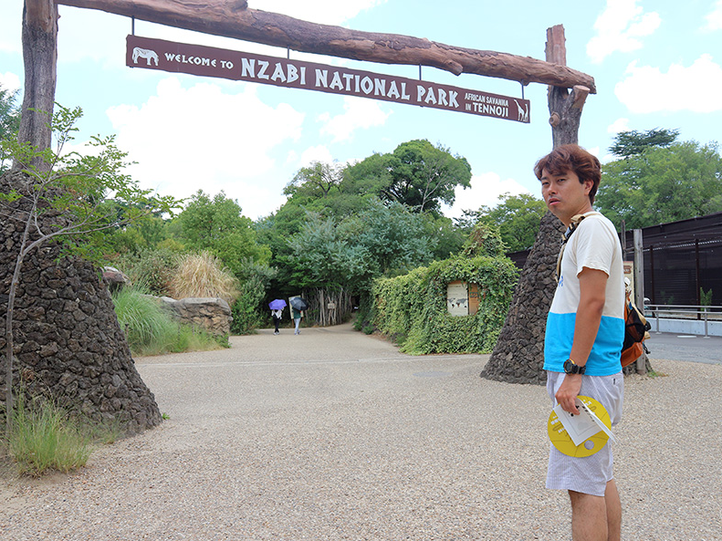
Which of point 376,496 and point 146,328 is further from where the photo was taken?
point 146,328

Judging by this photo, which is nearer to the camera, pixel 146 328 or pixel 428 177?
pixel 146 328

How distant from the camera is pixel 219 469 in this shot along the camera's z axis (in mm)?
3850

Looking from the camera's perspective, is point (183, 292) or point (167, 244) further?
point (167, 244)

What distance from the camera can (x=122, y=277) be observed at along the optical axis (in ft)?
42.4

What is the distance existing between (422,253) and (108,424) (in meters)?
17.3

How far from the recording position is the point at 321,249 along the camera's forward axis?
70.6 ft

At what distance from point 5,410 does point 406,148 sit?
138 feet

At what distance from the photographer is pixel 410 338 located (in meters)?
12.7

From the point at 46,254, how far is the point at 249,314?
15.8 meters

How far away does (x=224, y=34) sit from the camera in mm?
6195

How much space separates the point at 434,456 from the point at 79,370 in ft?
9.55

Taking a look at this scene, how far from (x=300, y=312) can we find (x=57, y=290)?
1856cm

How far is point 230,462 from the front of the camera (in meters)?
4.01

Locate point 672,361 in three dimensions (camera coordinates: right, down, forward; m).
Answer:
(5.34, 1.57, 9.15)

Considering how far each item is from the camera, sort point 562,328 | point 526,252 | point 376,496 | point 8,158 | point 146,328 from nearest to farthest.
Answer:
point 562,328 → point 376,496 → point 8,158 → point 146,328 → point 526,252

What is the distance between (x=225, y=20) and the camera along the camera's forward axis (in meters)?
6.08

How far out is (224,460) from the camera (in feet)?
13.3

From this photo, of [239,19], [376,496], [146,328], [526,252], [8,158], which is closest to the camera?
[376,496]

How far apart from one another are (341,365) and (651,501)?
7121mm

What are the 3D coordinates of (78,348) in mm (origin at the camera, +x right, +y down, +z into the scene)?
(-2290, 629, 4481)

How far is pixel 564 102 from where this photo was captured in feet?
26.1

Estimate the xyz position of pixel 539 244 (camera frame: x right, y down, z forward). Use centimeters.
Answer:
(250, -37, 750)
